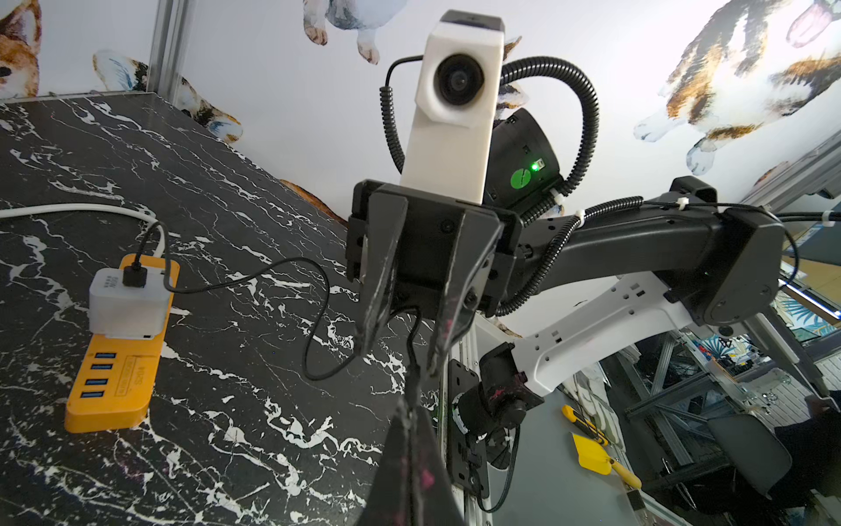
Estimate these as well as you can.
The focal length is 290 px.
Query: State whether the small white charger block located at (127,314) appears left or right of the gripper.
Result: left
Query: Is the gap between the fingertips and the black plug located at (132,271) smaller than 200 mm? Write 1 for yes and 0 for no.
Result: 0
Query: The orange power strip located at (109,397) — how far ahead of the fingertips along the approach axis (mm)? Number only.
Result: 101
Query: Lateral shift needed to align the end effector with the orange power strip located at (109,397) (mm)? Number only. Use signs: + is right.
Result: -243
Query: Forward gap along the gripper's pointing direction between gripper tips and the small white charger block located at (127,314) (mm)? Number only.
Result: 143
